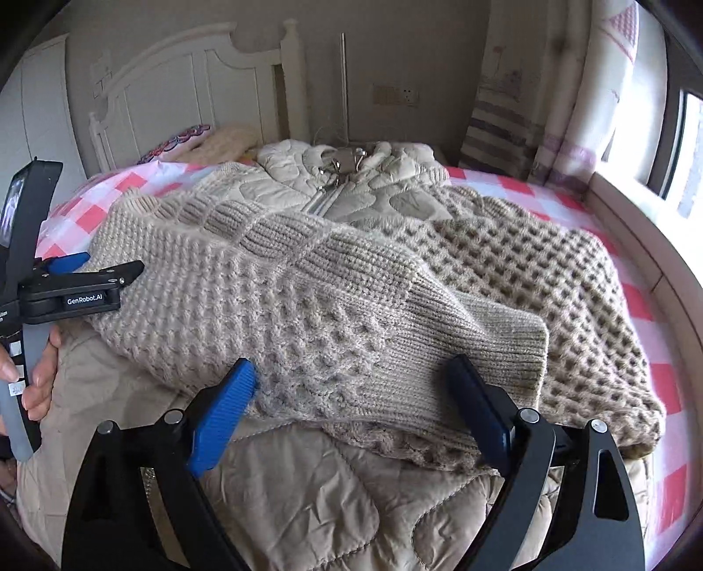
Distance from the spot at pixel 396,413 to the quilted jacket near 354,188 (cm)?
22.9
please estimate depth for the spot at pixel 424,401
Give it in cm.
10.0
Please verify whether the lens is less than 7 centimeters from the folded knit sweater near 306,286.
Nope.
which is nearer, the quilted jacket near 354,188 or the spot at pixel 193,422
spot at pixel 193,422
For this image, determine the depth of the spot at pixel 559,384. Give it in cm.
10.3
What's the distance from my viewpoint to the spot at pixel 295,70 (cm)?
76.7
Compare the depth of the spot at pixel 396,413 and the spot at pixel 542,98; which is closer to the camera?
spot at pixel 396,413
